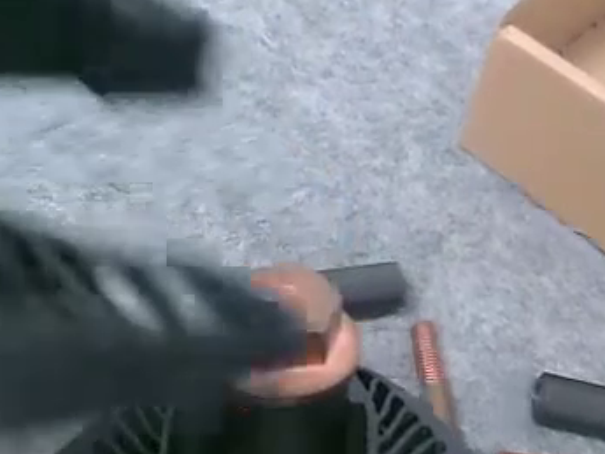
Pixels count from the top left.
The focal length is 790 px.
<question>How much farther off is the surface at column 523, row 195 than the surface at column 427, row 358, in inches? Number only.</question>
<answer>2.4</answer>
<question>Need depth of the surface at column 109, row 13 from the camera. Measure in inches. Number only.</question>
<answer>4.1</answer>
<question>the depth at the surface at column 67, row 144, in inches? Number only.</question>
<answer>13.4</answer>
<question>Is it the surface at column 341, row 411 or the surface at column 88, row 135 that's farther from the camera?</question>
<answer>surface at column 88, row 135</answer>
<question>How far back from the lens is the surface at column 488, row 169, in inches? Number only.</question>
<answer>14.0</answer>
